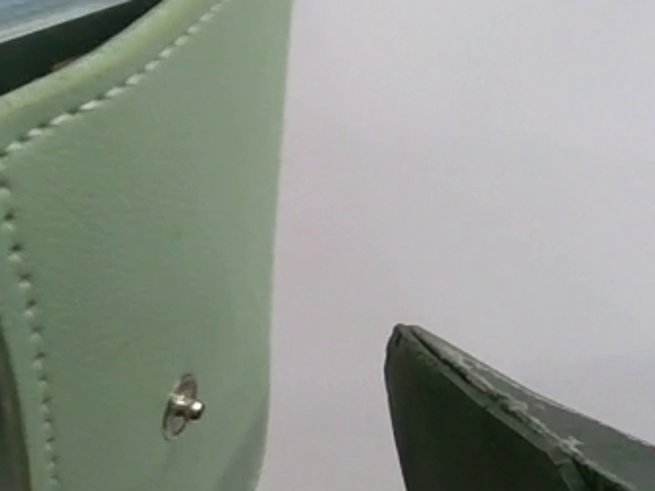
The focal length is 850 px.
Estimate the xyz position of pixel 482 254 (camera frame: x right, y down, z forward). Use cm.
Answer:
(11.9, 0.6, 70.8)

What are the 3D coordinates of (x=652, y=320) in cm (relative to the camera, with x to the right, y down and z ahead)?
(24.4, 5.7, 71.0)

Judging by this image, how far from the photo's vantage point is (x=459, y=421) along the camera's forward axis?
0.393 feet

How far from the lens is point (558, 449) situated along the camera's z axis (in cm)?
9.7

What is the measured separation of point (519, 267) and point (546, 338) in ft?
0.194

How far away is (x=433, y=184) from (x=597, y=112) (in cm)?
13.5

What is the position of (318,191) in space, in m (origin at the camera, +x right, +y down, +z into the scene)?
(-0.010, -0.044, 0.705)

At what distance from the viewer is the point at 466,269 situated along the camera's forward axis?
0.708 m

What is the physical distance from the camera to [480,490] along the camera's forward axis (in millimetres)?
112

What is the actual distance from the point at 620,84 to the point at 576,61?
38 millimetres

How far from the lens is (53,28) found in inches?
3.59

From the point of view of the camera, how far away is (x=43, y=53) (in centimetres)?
9.0

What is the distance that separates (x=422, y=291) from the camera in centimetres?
70.9

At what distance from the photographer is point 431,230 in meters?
0.707

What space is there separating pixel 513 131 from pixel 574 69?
6.6cm

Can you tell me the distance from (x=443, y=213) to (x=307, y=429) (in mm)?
210

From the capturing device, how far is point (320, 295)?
27.94 inches

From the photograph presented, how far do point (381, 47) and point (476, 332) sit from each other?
0.792 feet
